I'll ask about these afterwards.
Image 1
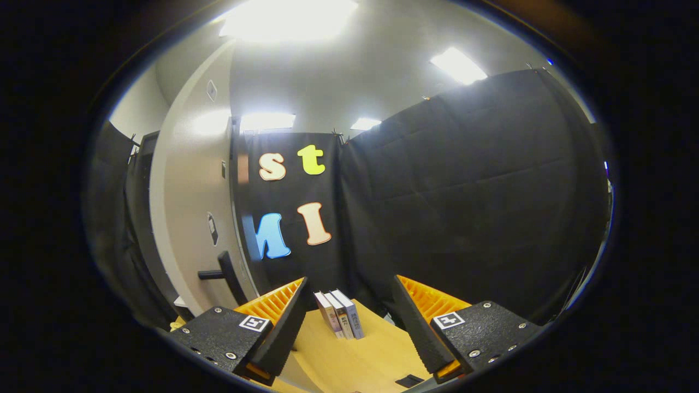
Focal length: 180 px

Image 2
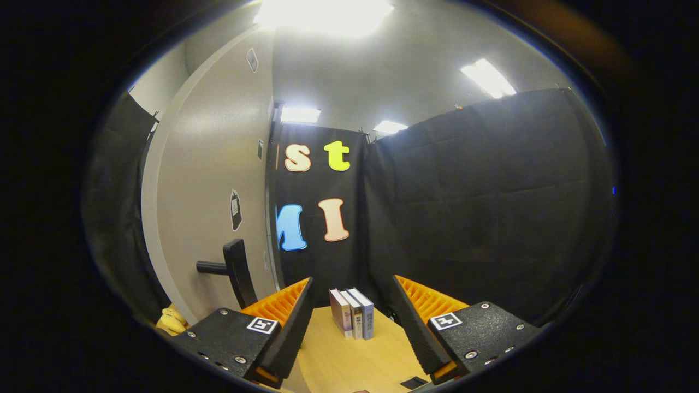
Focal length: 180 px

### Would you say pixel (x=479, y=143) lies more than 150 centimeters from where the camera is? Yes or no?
no

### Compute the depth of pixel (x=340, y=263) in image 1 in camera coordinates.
114.2 centimeters, roughly.

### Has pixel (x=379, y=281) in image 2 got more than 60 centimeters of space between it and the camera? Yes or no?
yes

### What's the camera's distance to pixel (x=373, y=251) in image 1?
Approximately 109.6 centimeters.

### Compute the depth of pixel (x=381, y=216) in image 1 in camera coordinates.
That's 108.2 centimeters.

